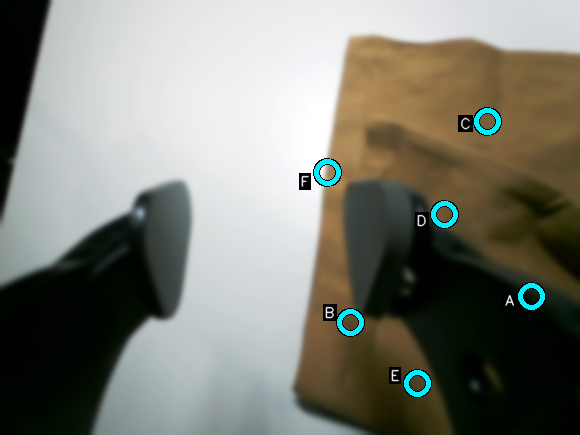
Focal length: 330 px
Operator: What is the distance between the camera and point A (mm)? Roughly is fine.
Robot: 56 millimeters
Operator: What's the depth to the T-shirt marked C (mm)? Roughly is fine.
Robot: 203 millimeters
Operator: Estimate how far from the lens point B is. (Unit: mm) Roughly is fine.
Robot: 196 millimeters
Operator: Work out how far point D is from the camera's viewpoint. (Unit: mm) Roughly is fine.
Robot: 193 millimeters
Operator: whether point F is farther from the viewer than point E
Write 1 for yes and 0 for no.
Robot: 1
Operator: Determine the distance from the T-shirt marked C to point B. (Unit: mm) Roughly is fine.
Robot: 146 millimeters
